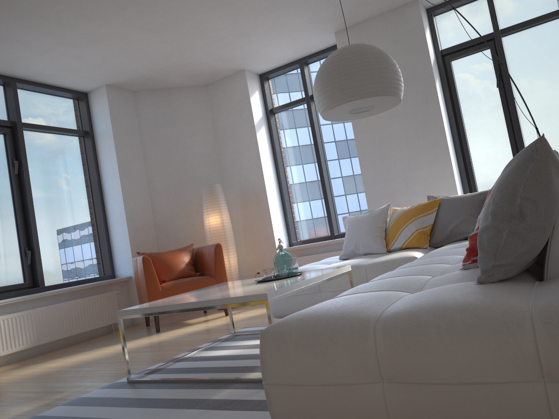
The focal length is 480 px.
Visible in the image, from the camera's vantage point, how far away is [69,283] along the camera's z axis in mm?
5483

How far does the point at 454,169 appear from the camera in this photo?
16.9 feet

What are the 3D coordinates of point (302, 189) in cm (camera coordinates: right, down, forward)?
(30, -28, 651)

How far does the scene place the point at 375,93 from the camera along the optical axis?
2.99 meters

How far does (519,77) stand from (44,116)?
539 centimetres

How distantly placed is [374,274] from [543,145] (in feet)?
7.56

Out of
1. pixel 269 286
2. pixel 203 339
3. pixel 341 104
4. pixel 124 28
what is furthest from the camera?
pixel 124 28

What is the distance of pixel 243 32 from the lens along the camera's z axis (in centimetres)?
527

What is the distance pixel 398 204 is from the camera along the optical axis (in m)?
5.38

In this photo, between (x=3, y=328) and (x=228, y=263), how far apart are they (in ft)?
8.11

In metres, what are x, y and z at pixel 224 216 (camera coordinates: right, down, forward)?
(-0.69, 0.09, 6.02)

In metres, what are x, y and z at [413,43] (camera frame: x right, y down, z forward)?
(1.45, -1.80, 5.24)

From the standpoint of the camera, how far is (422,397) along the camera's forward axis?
132 cm

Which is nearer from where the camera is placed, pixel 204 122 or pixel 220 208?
pixel 220 208

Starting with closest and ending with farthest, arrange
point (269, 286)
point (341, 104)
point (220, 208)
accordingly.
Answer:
1. point (269, 286)
2. point (341, 104)
3. point (220, 208)

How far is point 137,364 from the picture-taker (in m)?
3.46

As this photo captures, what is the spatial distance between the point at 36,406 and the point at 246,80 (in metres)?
4.65

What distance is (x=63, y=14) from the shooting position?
4284 millimetres

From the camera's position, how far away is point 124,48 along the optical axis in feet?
16.9

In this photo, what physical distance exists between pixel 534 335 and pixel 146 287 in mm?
4216

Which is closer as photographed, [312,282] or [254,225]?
[312,282]

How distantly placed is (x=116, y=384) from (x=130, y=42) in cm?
356

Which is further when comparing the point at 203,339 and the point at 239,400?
the point at 203,339
